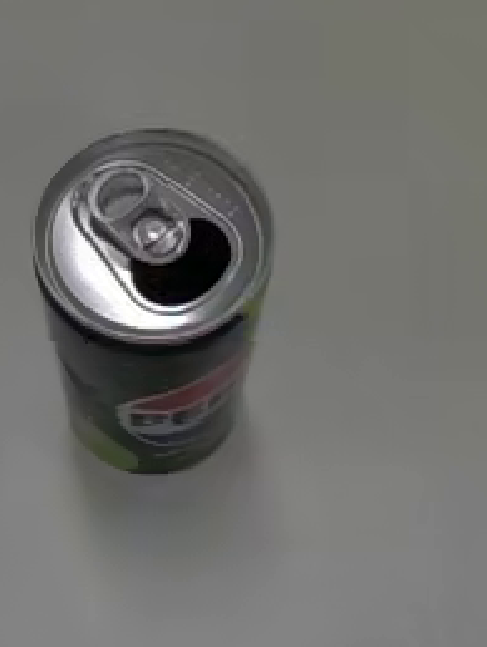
Does the point at (x=377, y=387) lie beyond 200 millimeters of the camera? True or false?
True.

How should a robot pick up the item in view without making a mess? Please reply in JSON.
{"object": "drink can", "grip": "around the sides of the body", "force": "gentle, to avoid denting the thin metal", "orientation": "keep upright in case there is liquid inside", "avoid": "edges of the opening"}

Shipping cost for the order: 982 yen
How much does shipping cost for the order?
Shipping for the order costs 982 yen.

What is the range offset of the point at (x=48, y=635) behind the can at (x=156, y=299)? (Unit: millimeters)
63 millimeters.

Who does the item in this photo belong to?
The photo can't tell me who owns it.

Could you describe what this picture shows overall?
A single drink can stands upright on a plain grayish surface, seen from above at an angle. It has a silver top and a dark body with green and red areas. The rest of the surface looks empty.

